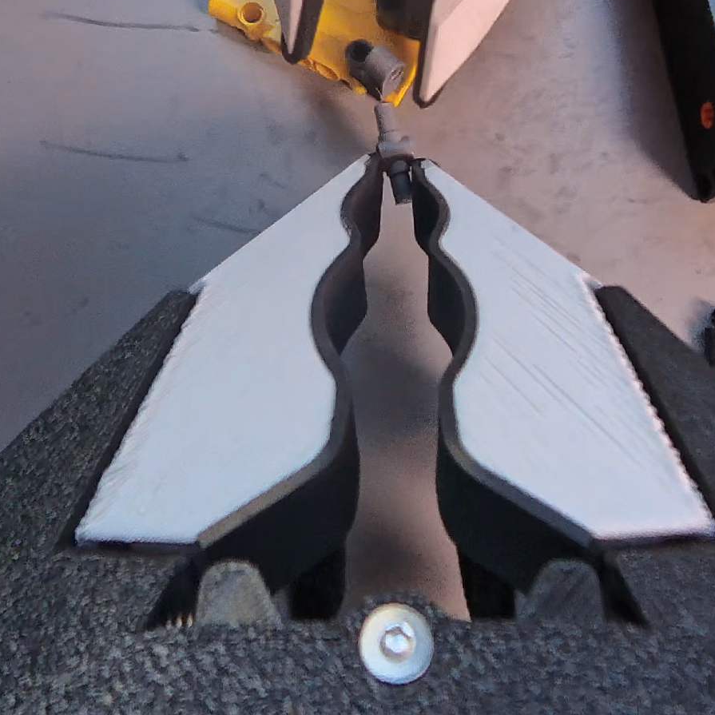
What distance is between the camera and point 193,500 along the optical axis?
0.238ft

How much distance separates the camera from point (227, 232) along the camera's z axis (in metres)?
0.162

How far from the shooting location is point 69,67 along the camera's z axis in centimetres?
16.4

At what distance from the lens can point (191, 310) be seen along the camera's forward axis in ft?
0.310

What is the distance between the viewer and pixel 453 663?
5.6 cm

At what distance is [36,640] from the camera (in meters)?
0.064
